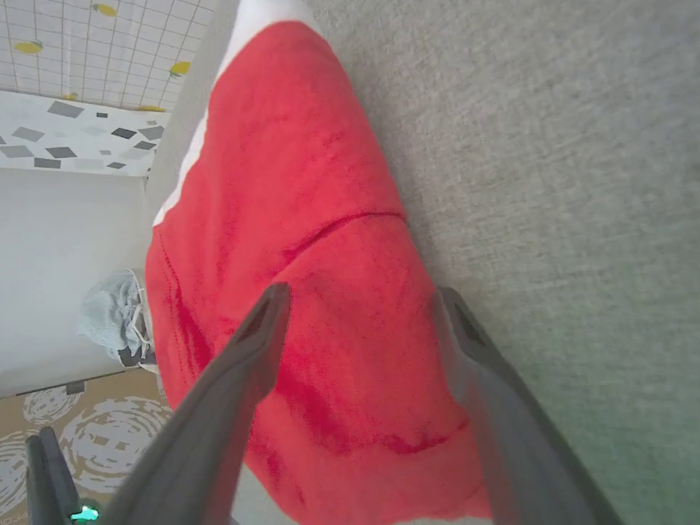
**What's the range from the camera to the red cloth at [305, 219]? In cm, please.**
12.3cm

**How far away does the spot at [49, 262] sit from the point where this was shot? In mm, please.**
1318mm

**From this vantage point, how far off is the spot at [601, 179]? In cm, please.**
8.4cm

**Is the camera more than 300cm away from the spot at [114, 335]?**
no

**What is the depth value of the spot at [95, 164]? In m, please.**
1.395m

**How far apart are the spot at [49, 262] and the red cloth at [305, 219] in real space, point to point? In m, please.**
1.630m

